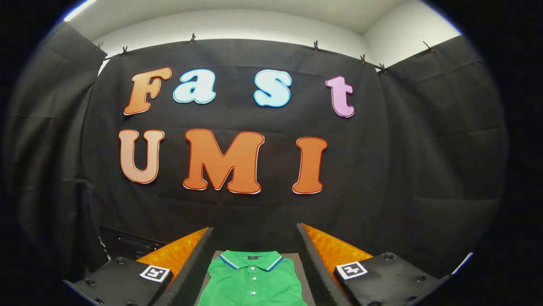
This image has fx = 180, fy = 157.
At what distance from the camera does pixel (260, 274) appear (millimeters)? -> 347 mm
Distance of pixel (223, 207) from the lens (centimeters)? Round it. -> 79 cm
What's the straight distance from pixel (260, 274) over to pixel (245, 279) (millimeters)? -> 48 mm
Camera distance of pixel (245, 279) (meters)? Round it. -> 0.31 m
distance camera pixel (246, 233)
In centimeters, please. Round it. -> 80 cm
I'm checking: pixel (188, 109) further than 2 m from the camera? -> no
